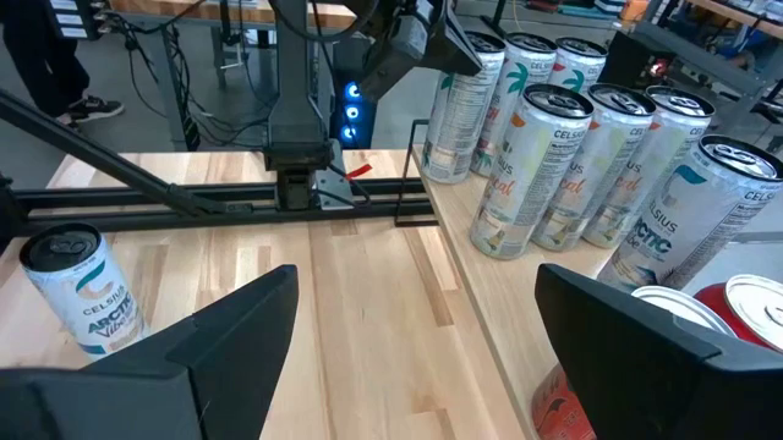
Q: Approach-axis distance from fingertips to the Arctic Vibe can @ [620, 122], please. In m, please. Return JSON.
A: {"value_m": 0.214}
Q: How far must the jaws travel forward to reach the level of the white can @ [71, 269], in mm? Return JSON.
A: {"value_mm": 179}
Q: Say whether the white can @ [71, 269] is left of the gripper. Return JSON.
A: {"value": true}
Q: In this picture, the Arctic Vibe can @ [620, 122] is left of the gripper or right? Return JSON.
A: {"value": "right"}
